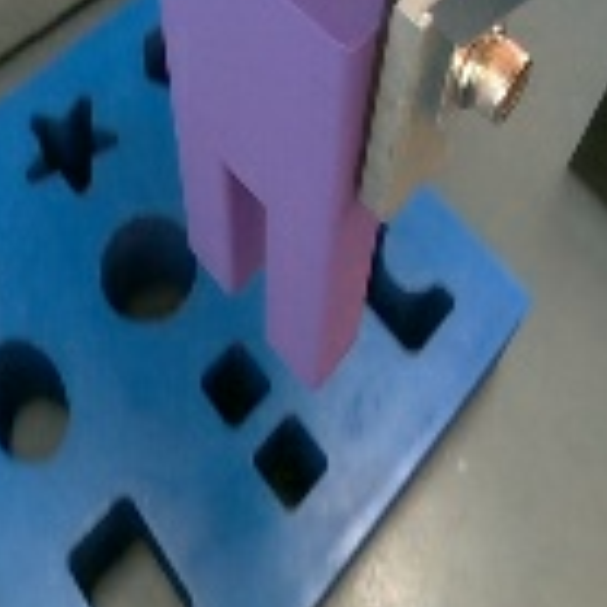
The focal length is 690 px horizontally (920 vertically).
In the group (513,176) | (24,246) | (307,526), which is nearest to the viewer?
(307,526)

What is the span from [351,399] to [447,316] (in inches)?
2.37

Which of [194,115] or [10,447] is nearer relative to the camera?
[194,115]

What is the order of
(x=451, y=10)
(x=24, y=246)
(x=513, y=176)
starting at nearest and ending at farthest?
(x=451, y=10) < (x=24, y=246) < (x=513, y=176)

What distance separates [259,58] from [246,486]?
0.543 feet

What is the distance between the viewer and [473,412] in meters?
0.34

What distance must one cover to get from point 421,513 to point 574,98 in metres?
0.22

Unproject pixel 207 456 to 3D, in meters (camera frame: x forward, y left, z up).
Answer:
(0.271, 0.038, -0.044)

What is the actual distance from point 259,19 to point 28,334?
0.648ft

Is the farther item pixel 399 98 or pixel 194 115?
pixel 194 115

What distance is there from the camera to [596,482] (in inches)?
13.28

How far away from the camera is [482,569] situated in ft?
1.04

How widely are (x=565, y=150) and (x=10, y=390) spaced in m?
0.32

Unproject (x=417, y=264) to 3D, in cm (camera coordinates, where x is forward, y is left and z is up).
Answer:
(31.1, -5.0, 1.4)

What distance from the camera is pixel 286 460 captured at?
1.044 feet

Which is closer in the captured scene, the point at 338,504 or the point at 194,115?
the point at 194,115

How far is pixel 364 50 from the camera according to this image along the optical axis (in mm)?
112

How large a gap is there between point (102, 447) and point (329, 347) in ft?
0.40

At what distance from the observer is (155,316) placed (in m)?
0.34

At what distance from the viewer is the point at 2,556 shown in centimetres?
24.9

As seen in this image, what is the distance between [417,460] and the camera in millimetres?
280

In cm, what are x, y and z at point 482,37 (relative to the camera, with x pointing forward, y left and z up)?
(11.0, -2.9, 3.2)

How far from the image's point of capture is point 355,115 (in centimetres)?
12.2
